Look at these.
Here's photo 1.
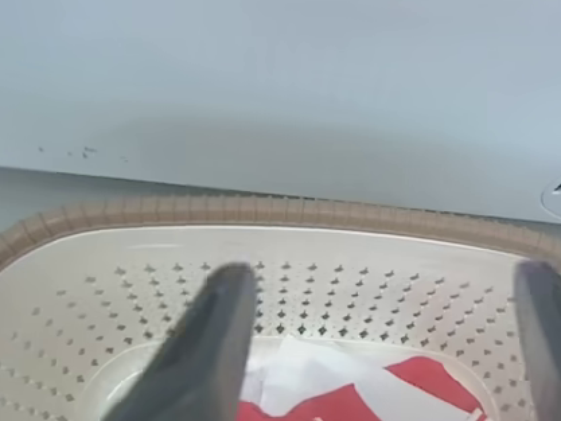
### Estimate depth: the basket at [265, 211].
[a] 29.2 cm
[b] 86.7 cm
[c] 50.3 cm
[a]

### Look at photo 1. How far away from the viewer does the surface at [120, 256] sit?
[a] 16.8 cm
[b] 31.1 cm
[b]

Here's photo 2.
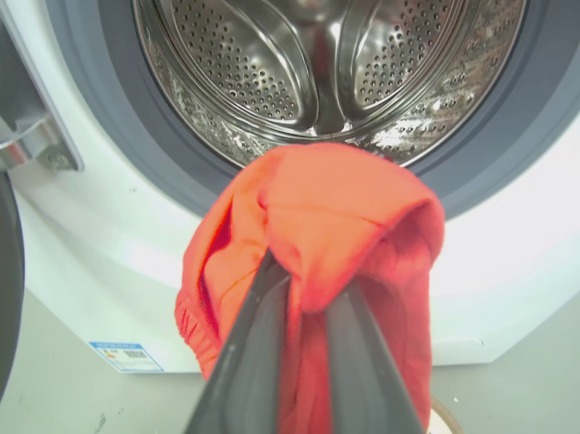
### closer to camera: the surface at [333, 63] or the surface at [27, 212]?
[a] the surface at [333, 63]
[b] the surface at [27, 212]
[b]

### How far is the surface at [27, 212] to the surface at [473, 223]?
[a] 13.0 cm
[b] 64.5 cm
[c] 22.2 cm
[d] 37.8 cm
[d]

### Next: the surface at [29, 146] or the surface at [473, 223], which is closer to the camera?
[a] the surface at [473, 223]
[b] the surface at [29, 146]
[b]

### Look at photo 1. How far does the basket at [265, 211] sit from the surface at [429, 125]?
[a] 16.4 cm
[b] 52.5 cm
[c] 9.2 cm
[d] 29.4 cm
[c]

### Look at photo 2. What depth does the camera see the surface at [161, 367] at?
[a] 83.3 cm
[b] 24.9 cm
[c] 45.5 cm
[c]

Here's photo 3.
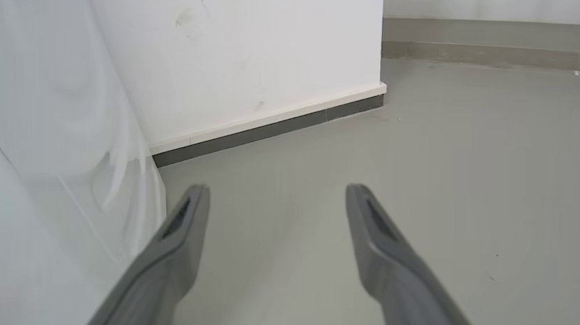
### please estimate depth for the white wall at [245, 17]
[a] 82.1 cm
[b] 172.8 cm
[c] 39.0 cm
[a]

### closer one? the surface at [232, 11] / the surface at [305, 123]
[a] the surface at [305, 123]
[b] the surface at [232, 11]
[b]

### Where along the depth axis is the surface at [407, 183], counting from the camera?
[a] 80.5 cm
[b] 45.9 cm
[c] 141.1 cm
[a]

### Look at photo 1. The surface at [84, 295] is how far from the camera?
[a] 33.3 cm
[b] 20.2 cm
[a]

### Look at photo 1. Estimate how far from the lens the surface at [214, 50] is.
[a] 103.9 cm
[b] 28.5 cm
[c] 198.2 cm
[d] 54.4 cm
[b]

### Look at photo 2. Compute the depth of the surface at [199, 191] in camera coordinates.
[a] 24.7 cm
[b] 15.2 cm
[a]

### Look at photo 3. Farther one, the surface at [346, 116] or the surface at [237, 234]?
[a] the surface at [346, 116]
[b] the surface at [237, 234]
[a]

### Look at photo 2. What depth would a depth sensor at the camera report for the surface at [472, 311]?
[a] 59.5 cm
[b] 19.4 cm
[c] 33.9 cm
[c]

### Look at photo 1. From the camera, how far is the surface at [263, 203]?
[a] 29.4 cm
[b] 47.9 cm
[a]

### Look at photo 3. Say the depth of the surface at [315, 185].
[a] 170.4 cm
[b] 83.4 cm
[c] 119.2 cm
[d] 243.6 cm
[b]

